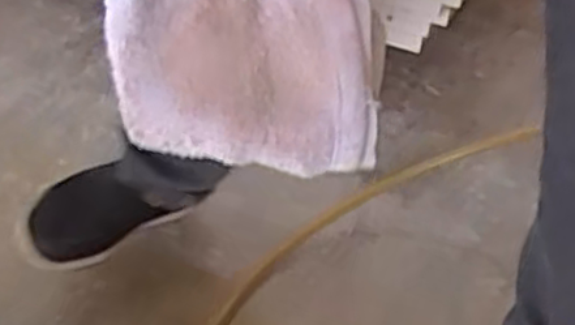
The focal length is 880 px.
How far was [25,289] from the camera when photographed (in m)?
0.993

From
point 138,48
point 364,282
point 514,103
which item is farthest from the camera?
point 514,103

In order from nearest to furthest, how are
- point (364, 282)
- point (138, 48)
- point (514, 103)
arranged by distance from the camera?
point (138, 48)
point (364, 282)
point (514, 103)

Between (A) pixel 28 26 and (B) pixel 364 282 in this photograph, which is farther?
(A) pixel 28 26

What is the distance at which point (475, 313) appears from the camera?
3.280 ft

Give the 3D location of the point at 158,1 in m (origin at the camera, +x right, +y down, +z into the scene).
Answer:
(-0.073, -0.091, 0.499)

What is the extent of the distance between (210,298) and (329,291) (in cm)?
13.6

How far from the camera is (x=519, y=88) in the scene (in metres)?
1.278

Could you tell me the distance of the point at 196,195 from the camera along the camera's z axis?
92.5 cm

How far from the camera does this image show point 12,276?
1004 mm

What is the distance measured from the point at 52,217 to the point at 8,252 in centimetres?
17.9

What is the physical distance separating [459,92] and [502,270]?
34.2 cm

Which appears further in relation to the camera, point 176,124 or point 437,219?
point 437,219

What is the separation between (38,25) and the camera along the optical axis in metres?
1.308

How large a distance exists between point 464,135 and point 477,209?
20.7 cm

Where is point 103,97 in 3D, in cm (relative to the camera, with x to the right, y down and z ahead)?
(-25.1, -8.9, 119.1)

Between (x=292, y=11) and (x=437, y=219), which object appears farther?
(x=437, y=219)

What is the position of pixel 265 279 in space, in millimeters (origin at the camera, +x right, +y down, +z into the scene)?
(-26, 135, 1018)

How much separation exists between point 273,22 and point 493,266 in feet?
1.988

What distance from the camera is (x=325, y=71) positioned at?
0.525 metres

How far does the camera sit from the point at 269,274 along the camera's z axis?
102.2 cm

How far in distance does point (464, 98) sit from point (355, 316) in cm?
42.5

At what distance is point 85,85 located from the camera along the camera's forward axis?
121.2 centimetres
